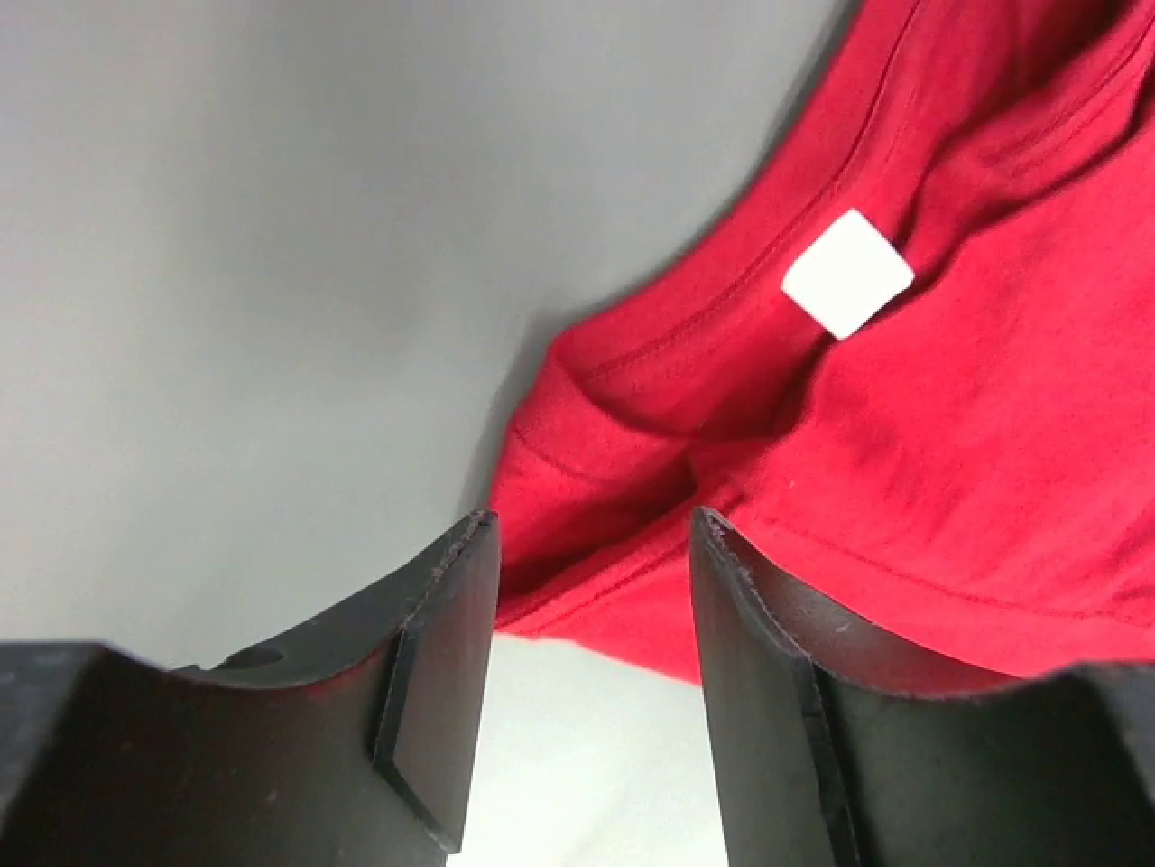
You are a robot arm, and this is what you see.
Can you tell me if the white label is too wide for a gripper that opens to 5.9 centimeters? (Y/N)
N
What is the camera-frame offset (left/right, up/down, forward/back) of the crimson cloth seen at column 944, row 468 relative to the white label seen at column 849, row 275? Use centimeters. Use signs: + is left and up and forward.
[-4.4, -5.4, +3.5]
